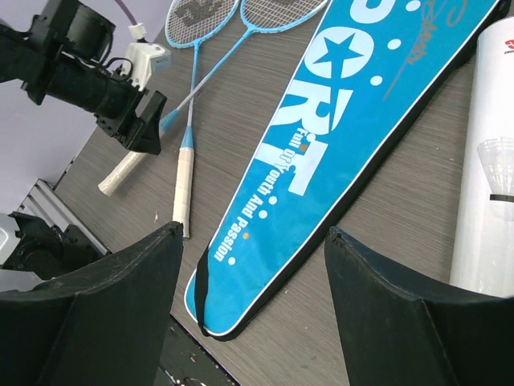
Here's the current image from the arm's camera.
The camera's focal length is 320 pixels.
fingertips to the white shuttlecock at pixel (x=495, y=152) - 285 millimeters
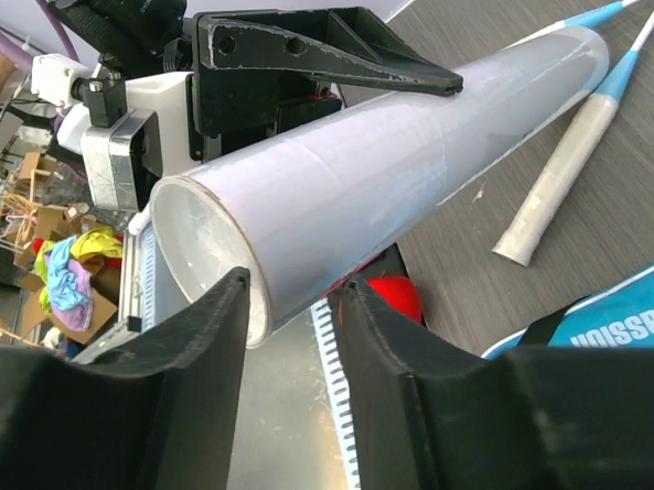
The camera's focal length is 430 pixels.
fingertips to the white racket handle at pixel (x=517, y=242) - 282 millimeters
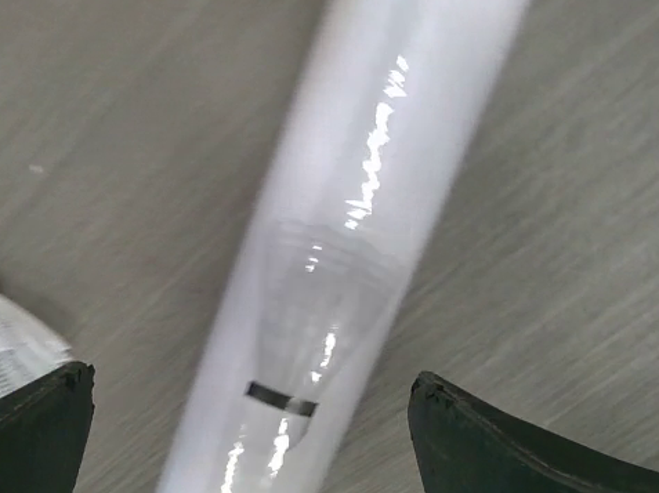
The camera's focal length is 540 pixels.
fingertips to the white tube at pixel (x=404, y=66) - 110 millimeters
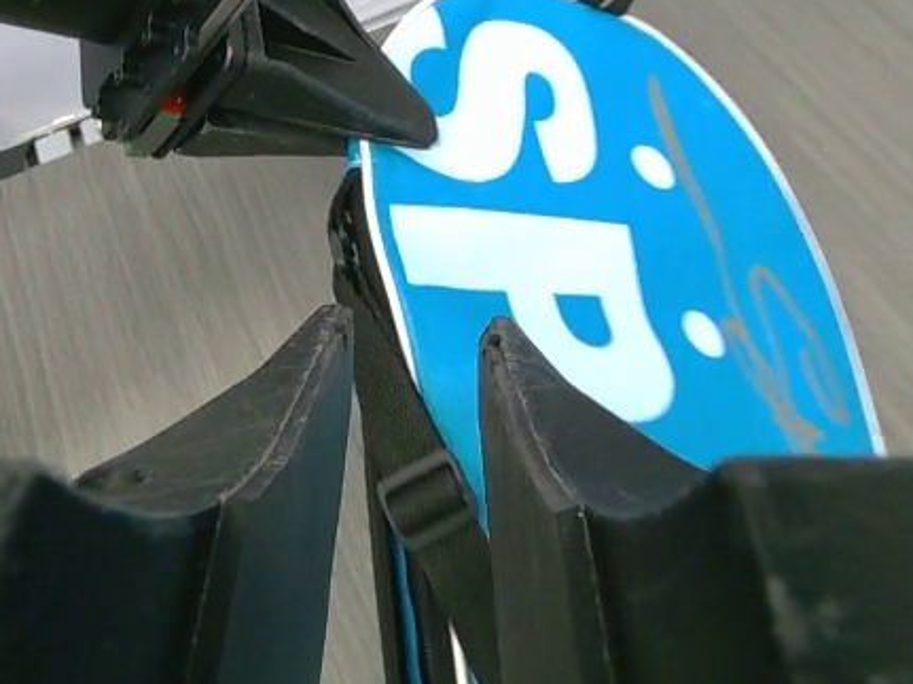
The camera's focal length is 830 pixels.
fingertips to the black strap at pixel (x=426, y=498) - 77 millimeters
